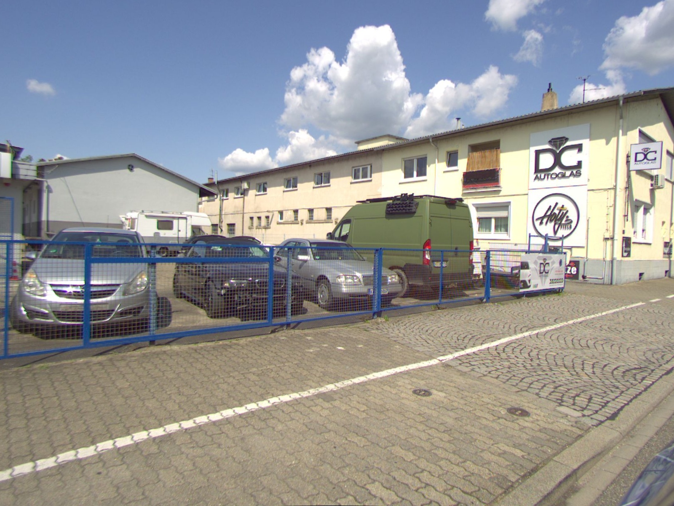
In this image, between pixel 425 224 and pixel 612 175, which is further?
pixel 612 175

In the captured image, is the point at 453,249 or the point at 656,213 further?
the point at 656,213

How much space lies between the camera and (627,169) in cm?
1668

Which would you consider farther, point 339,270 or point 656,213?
point 656,213

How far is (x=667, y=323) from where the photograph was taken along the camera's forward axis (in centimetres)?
837

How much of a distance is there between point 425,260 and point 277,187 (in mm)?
28751

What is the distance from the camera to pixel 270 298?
7400 millimetres

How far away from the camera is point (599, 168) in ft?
57.1

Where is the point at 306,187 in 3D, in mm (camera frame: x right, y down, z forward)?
(-2361, -4937, 32712)

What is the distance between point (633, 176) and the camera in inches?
677

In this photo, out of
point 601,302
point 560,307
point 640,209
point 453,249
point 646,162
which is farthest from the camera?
point 640,209

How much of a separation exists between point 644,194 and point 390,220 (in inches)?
555

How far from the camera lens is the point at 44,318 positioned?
5.23 meters

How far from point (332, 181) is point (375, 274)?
2329cm

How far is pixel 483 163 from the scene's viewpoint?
69.2ft

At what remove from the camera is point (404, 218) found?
10.7m

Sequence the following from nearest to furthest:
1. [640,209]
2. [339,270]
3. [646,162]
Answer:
[339,270] → [646,162] → [640,209]

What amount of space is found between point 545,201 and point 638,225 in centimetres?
407

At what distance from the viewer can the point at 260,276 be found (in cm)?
607

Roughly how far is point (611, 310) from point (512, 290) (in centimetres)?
351

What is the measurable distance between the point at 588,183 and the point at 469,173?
18.1ft

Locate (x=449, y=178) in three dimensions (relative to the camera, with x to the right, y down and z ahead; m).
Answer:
(6.14, -3.91, 22.84)

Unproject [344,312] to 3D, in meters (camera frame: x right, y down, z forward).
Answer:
(0.14, 1.09, 7.95)
